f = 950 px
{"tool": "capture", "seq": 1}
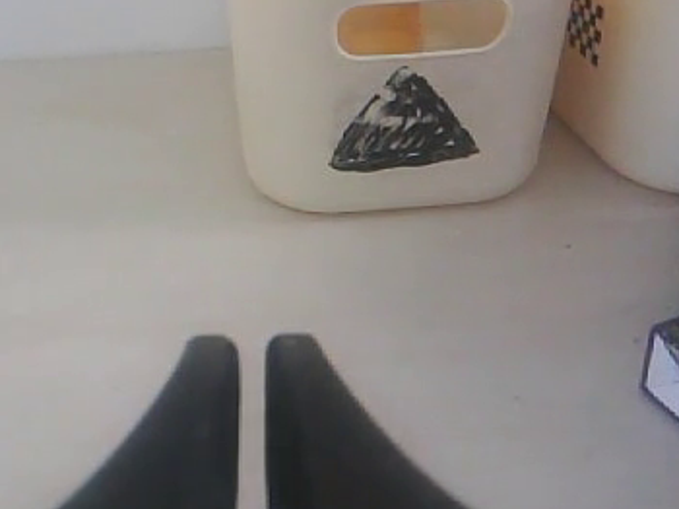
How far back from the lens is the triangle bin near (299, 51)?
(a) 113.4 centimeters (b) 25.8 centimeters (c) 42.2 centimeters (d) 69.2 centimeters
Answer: (c)
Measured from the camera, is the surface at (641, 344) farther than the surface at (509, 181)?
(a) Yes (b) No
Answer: (b)
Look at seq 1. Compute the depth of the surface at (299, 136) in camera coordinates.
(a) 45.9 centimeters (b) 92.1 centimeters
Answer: (a)
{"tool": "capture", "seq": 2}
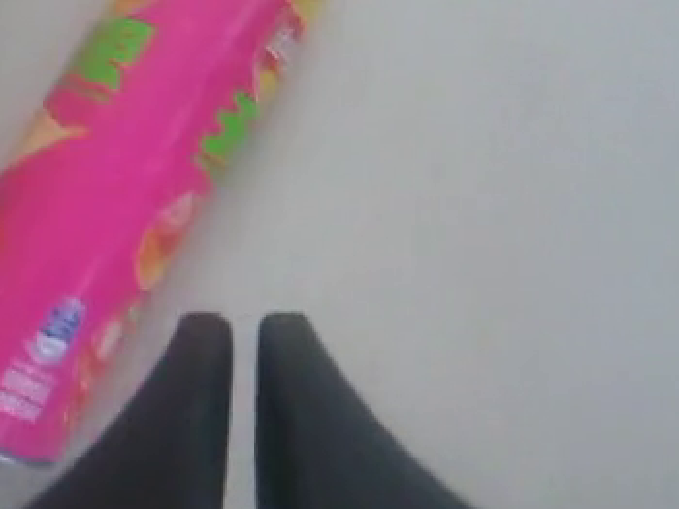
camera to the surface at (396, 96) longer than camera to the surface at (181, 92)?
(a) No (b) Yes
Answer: (b)
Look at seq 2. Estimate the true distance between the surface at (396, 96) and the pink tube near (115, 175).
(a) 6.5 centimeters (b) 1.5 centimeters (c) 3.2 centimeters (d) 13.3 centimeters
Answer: (d)
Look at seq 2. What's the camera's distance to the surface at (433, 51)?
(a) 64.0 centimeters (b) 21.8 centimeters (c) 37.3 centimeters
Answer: (c)
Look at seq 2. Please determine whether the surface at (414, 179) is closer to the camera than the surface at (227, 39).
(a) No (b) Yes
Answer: (a)
